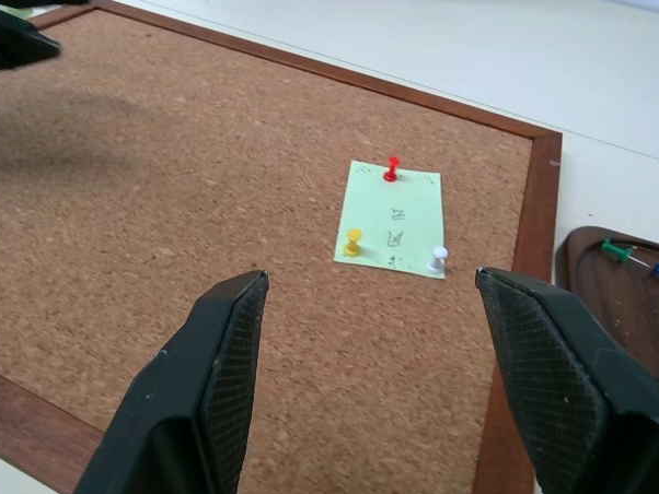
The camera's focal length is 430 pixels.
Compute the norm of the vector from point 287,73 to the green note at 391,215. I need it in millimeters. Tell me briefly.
Somewhere around 156 millimetres.
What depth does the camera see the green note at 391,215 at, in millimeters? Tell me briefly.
Approximately 217 millimetres.
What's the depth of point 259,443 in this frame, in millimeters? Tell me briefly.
It's roughly 138 millimetres from the lens.
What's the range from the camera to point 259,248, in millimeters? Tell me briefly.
Somewhere near 194 millimetres.
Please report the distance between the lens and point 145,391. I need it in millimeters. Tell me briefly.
It's about 62 millimetres away.
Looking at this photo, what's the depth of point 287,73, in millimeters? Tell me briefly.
Roughly 310 millimetres from the viewpoint.
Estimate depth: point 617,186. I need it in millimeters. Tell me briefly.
Roughly 281 millimetres from the viewpoint.
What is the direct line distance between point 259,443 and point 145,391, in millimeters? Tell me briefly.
87 millimetres
